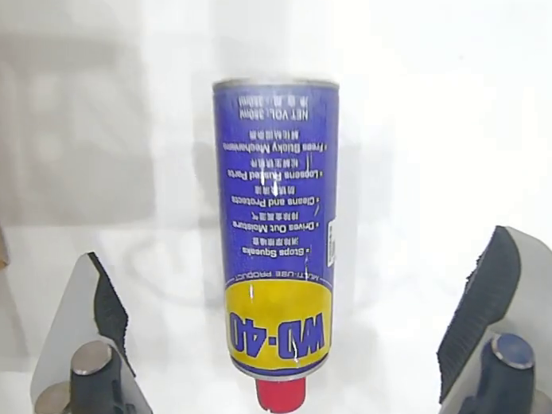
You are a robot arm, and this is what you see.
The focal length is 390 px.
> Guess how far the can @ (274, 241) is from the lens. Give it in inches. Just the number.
7.8
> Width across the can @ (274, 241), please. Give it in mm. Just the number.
61
